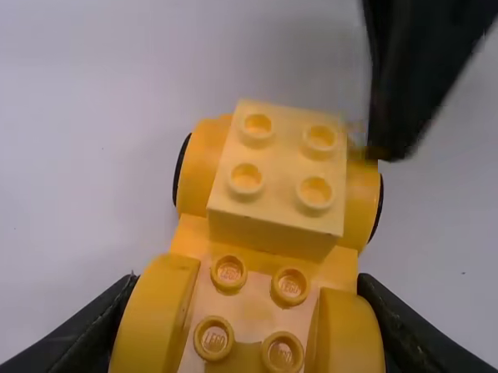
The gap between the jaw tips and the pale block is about 41 mm.
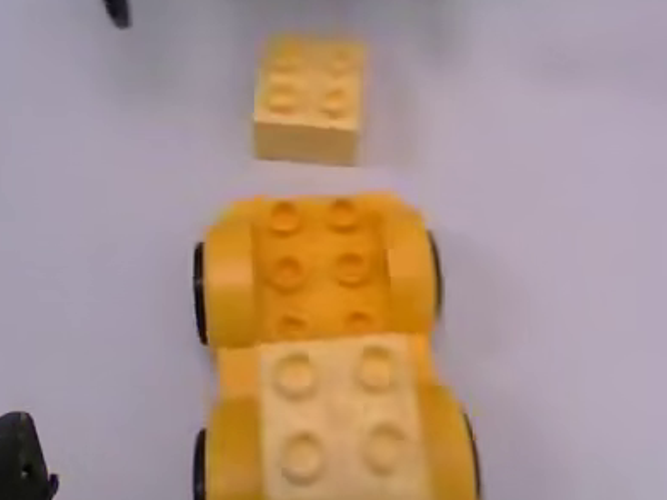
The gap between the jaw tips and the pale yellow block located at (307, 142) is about 125 mm.
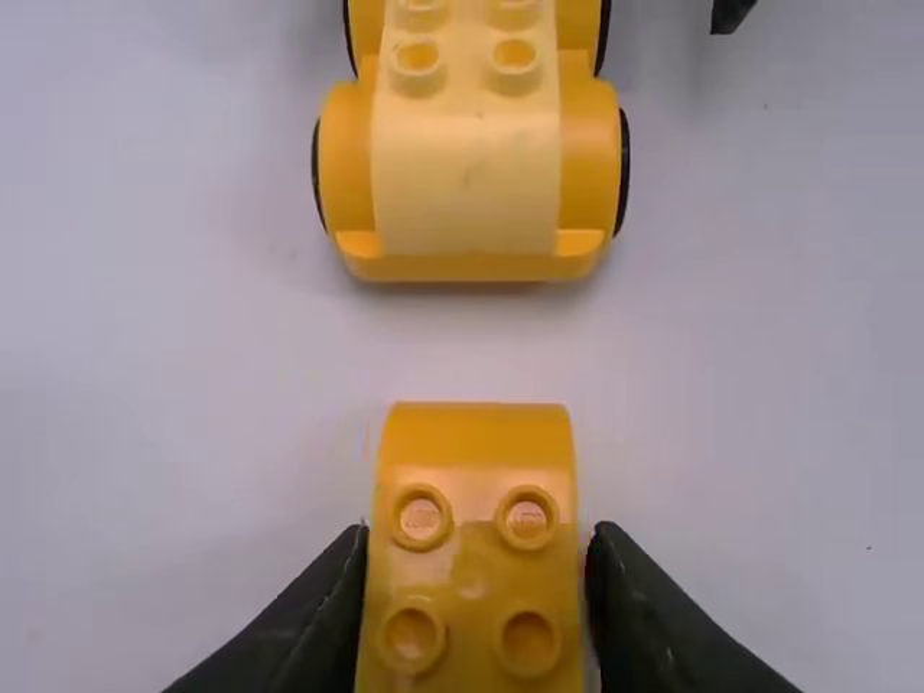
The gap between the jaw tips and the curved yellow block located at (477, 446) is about 21 mm.
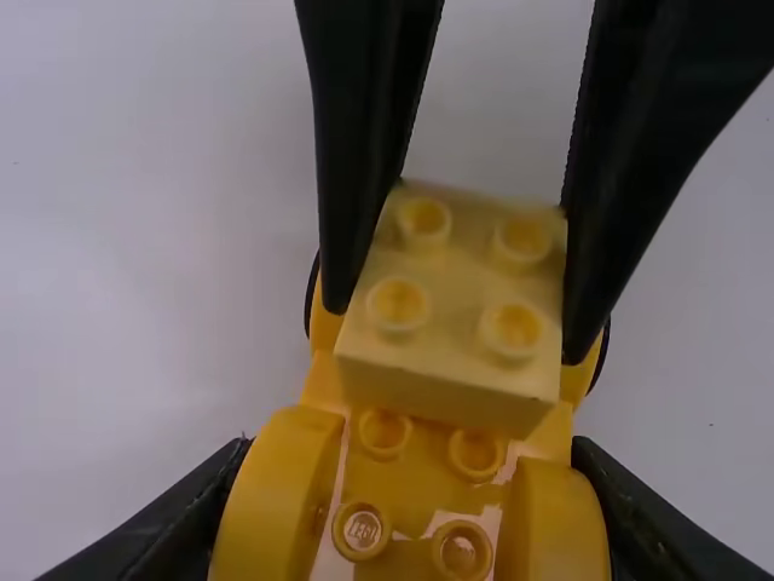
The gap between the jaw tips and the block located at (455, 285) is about 41 mm.
